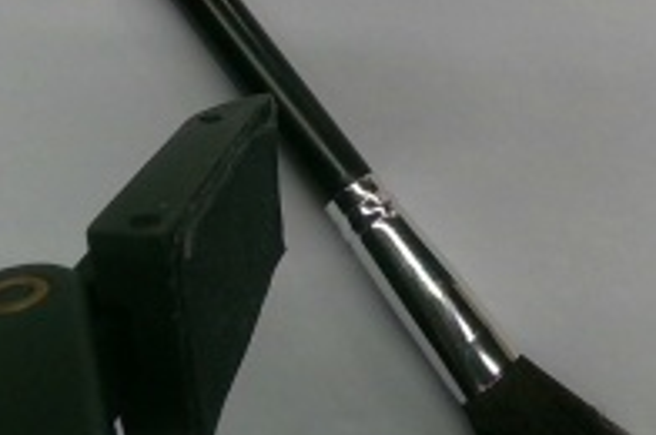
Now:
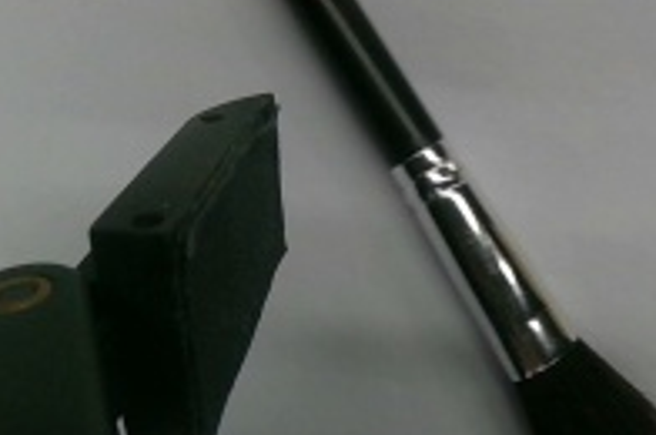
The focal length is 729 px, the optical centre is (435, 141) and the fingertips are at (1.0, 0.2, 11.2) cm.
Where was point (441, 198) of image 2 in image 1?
[373, 229]
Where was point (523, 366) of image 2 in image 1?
[469, 386]
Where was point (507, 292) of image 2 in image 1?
[446, 313]
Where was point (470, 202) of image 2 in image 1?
[403, 232]
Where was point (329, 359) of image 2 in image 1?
[278, 401]
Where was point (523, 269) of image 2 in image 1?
[461, 293]
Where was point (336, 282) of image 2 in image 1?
[280, 326]
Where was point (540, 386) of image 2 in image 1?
[486, 404]
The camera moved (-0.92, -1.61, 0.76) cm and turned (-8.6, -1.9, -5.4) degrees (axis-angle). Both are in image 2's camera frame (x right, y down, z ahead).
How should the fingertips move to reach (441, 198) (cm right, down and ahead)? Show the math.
Match in image 1: (373, 229)
Lens distortion: small
Without the rotation = (373, 229) rotated by (8.6, 1.9, 5.4) degrees = (395, 114)
Shift in y = 114 - 198 = -84 px
Pixels from centre = 114 - 141 = -27 px
Depth = (focal length × move down - pixels from centre × move ahead) / shift = (729 × (-1.61) - (-27) × 0.76) / (-84) = (-1173.69 - (-20.52)) / (-84) = -1153.17 / (-84) = 13.7 cm
Right of the camera = (x - centre x) × depth / focal length = (441 - 435) × 13.7 / 729 = 0.1 cm
Down from the camera = (y - centre y) × depth / focal length = (198 - 141) × 13.7 / 729 = 1.1 cm
From the fingertips = (right, down, depth) - fingertips = (0.1, 1.1, 13.7) - (1.0, 0.2, 11.2) = (-0.9, 0.9, 2.5) cm
Would closing now pinch that exact spot? no
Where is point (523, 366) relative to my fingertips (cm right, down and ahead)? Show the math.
Match in image 1: (469, 386)
Lens distortion: small
Without the rotation = (469, 386) rotated by (8.6, 1.9, 5.4) degrees = (474, 273)
Shift in y = 273 - 366 = -93 px
Pixels from centre = 273 - 141 = 132 px
Depth = (focal length × move down - pixels from centre × move ahead) / shift = (729 × (-1.61) - 132 × 0.76) / (-93) = (-1173.69 - 100.32) / (-93) = -1274.01 / (-93) = 13.7 cm
Right of the camera = (x - centre x) × depth / focal length = (523 - 435) × 13.7 / 729 = 1.7 cm
Down from the camera = (y - centre y) × depth / focal length = (366 - 141) × 13.7 / 729 = 4.2 cm
From the fingertips = (right, down, depth) - fingertips = (1.7, 4.2, 13.7) - (1.0, 0.2, 11.2) = (0.7, 4.0, 2.5) cm
Would closing now pinch that exact spot? no
